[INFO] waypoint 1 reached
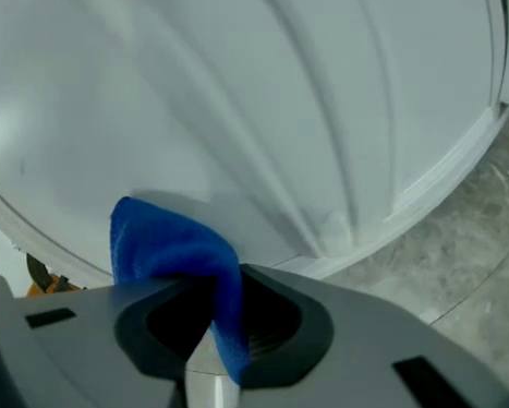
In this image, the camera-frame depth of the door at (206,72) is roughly 0.049 m.
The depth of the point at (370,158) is 0.095 m.
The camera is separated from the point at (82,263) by 0.125 m.
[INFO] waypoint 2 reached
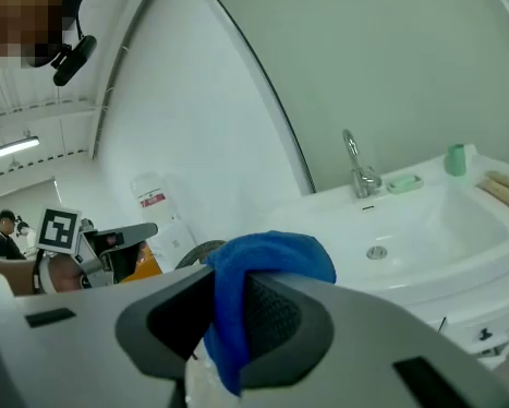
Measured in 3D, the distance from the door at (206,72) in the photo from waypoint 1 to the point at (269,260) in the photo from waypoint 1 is 0.158 m.
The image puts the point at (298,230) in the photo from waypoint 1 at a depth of 0.134 m.
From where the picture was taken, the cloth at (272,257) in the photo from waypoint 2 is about 0.104 m away.
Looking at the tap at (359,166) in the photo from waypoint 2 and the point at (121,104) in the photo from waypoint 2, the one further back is the point at (121,104) in the photo from waypoint 2.
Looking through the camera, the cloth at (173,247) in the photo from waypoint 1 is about 0.088 m away.
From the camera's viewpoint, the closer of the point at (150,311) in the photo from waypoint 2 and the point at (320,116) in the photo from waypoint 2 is the point at (150,311) in the photo from waypoint 2.
